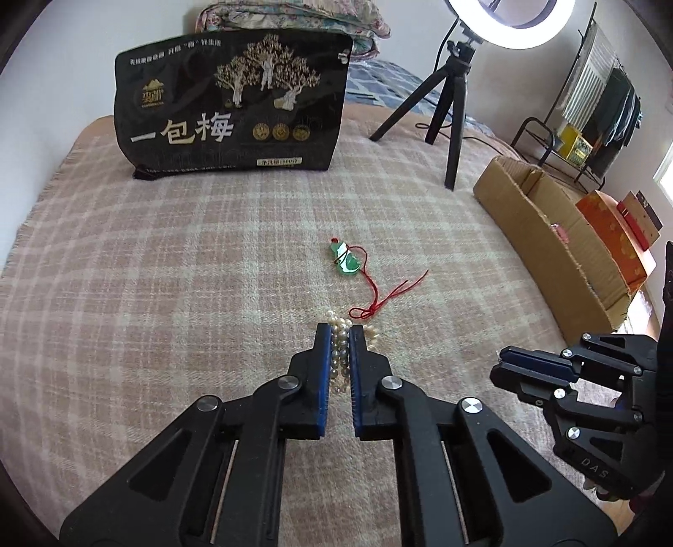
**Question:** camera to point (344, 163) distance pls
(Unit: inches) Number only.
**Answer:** 11.2

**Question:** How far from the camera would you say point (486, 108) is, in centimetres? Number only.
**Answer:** 145.5

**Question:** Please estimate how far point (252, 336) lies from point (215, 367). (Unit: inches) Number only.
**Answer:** 1.2

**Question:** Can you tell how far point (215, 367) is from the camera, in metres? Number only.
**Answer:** 0.138

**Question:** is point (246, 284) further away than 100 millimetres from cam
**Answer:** yep

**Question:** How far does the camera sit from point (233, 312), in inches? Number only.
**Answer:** 6.3

